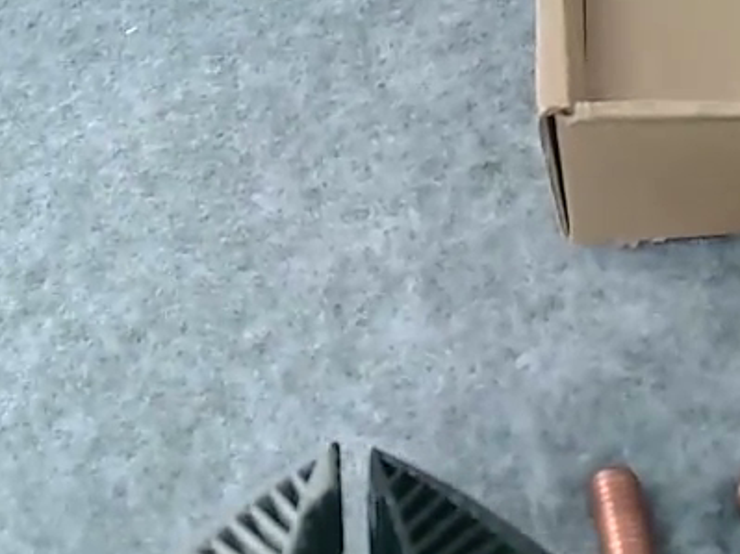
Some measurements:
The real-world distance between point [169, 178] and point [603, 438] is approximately 5.5 inches.
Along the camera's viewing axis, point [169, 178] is 9.5 inches out.
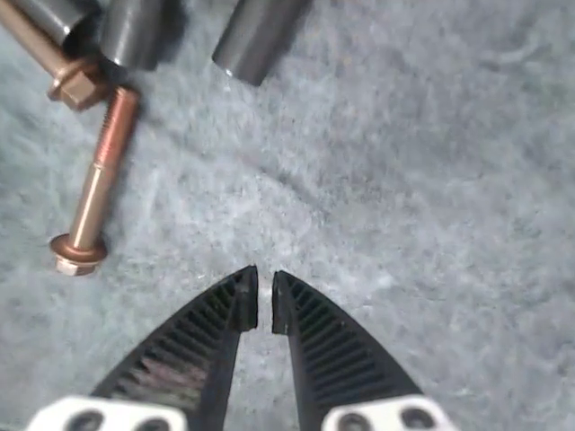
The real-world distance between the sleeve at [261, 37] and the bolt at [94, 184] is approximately 3.2 inches.
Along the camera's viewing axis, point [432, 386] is 7.7 inches out.
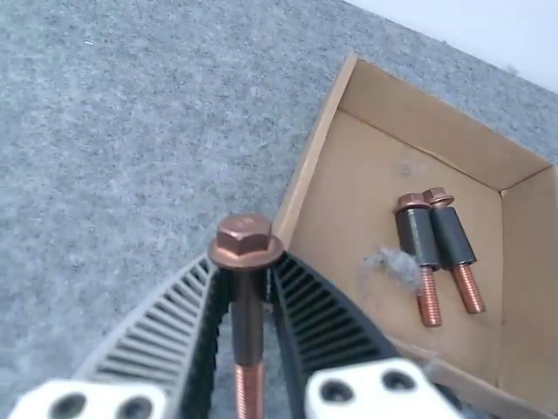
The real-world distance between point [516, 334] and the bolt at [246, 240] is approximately 6.9 inches.
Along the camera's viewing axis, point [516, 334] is 8.0 inches out.
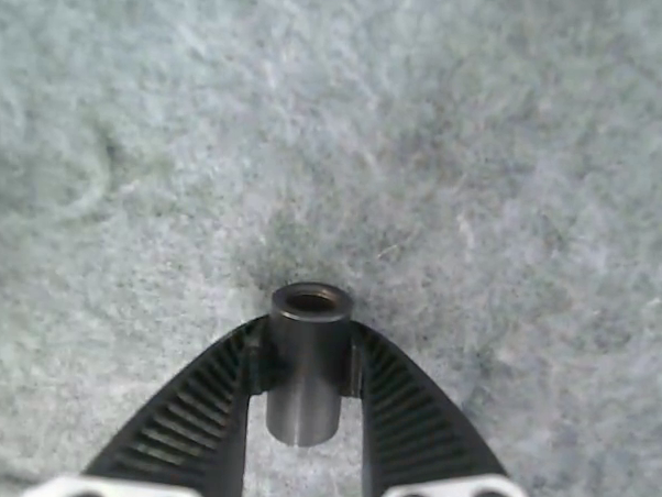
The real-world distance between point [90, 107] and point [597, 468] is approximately 6.0 inches.
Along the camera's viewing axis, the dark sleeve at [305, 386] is 4.2 inches out.
